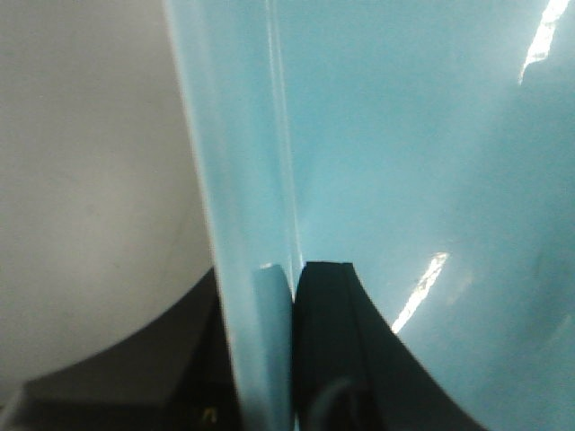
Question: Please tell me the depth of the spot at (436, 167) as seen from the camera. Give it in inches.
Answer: It's 6.8 in away.

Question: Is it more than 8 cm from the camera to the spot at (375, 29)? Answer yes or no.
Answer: Yes.

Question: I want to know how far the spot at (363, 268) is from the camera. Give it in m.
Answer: About 0.190 m from the camera.

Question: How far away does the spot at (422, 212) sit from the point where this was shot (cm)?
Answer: Estimated at 17.8 cm.

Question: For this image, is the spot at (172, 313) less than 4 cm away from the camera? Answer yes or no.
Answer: No.

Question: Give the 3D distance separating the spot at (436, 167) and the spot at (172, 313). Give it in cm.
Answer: Around 12.4 cm, point to point.

